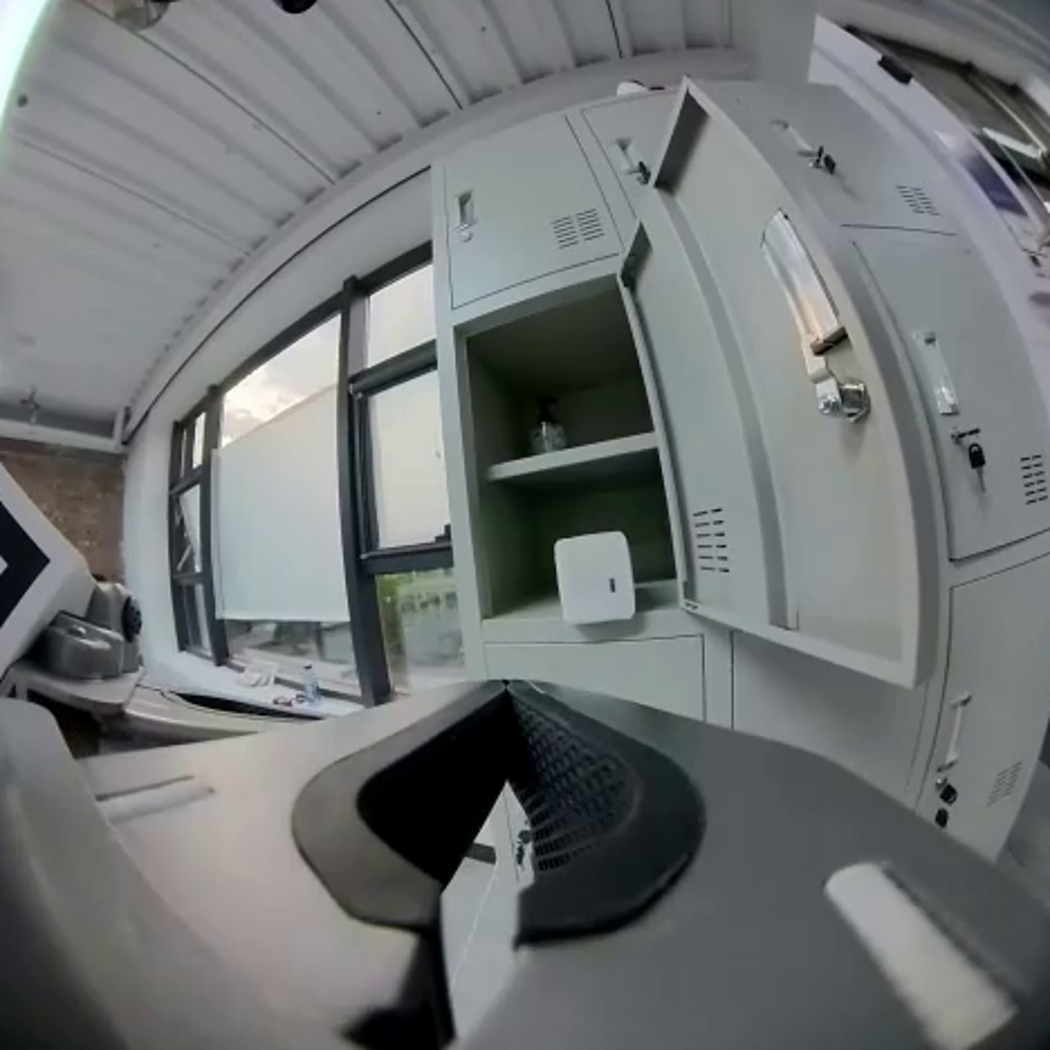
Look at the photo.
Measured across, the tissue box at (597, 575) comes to eight centimetres.
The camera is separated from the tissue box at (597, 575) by thirty-four centimetres.
